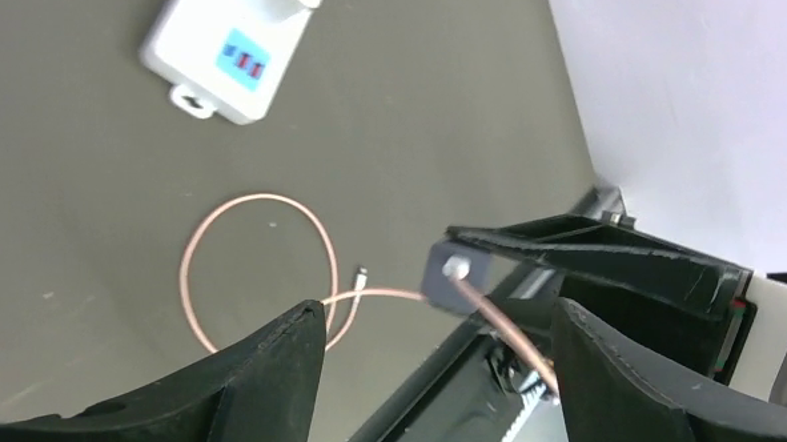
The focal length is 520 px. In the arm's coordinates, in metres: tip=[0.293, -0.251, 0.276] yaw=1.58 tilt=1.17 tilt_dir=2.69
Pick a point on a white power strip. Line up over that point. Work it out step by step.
White power strip: at (227, 33)
Spot straight below the gripper: (145, 300)
Offset right in the image ≈ 0.030 m
Offset up in the image ≈ 0.176 m
Image right, in the arm's axes = (cos(yaw), sin(yaw)) = (cos(1.58), sin(1.58)) = (-0.009, 1.000)
Image up, in the arm's axes = (-sin(yaw), cos(yaw)) = (-1.000, -0.009)
Move = offset right * image right + offset up * image up = 0.030 * (-0.009, 1.000) + 0.176 * (-1.000, -0.009) = (-0.176, 0.028) m
Target = tip + move = (0.293, -0.251) + (-0.176, 0.028) = (0.117, -0.223) m
Distance to move = sqrt((-0.176)^2 + 0.028^2) = 0.178 m
Lined up to begin with (within 0.02 m)? 0.178 >= 0.02, so no
